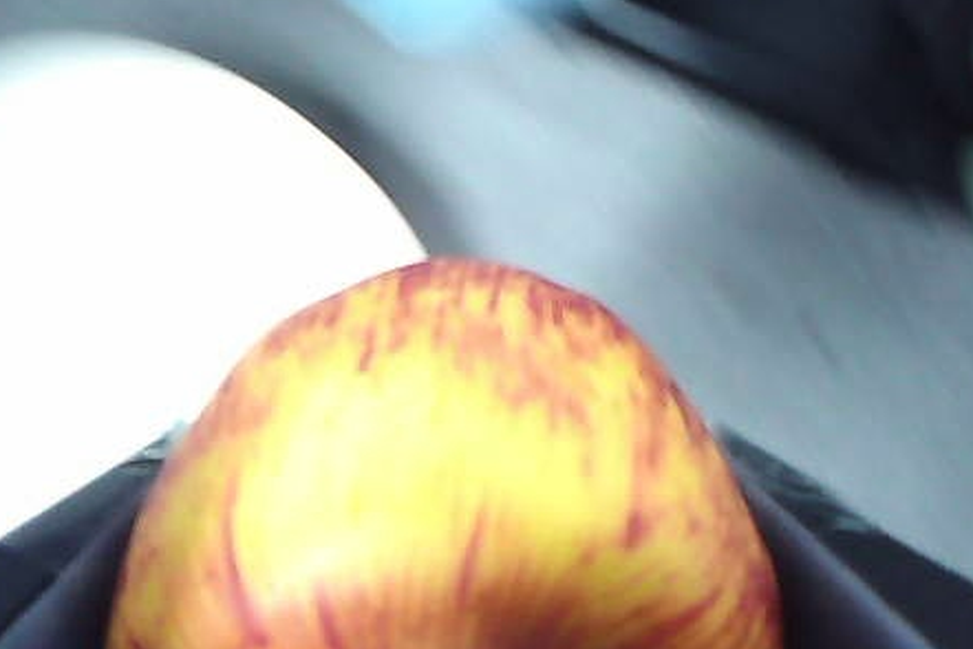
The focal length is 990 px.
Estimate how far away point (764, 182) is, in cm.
28.1
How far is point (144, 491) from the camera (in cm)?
10.7
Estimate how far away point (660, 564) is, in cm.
8.2
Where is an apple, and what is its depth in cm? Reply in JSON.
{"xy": [446, 495], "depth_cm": 8.0}
